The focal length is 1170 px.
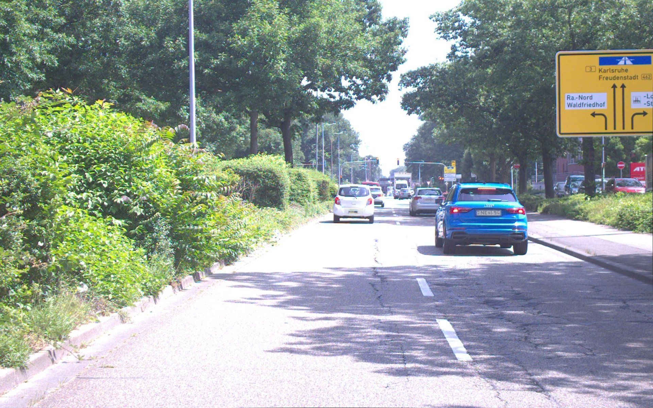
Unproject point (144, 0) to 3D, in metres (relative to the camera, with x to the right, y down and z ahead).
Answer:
(-8.51, -9.37, 54.99)

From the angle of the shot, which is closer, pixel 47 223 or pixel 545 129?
pixel 47 223

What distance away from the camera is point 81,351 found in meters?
9.65

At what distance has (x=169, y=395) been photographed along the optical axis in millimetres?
8475

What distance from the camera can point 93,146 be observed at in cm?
1597

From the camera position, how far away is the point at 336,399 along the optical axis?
27.9 feet

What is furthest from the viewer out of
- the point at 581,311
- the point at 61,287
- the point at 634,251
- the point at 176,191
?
the point at 634,251

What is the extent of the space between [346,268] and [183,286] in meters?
5.64

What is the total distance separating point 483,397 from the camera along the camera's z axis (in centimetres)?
841

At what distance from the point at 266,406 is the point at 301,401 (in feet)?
0.94

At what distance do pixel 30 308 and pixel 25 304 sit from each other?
153 millimetres

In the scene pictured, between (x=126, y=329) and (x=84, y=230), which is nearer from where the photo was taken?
(x=126, y=329)

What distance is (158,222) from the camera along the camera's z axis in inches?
620

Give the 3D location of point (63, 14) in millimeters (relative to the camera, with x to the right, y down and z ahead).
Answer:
(-9833, -6954, 43944)

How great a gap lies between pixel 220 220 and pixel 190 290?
205cm

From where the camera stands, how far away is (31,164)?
1075cm

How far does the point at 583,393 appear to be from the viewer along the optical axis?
8.75 meters

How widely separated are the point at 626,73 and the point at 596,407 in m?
24.6

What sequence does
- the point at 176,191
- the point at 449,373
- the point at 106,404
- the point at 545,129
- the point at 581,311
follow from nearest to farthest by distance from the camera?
the point at 106,404, the point at 449,373, the point at 581,311, the point at 176,191, the point at 545,129

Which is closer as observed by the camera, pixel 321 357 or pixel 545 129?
pixel 321 357

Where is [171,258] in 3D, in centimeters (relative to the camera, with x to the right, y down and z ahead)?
(-202, 77, 1542)

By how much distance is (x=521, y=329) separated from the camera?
41.2ft

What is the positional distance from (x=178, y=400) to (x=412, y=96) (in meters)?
54.4
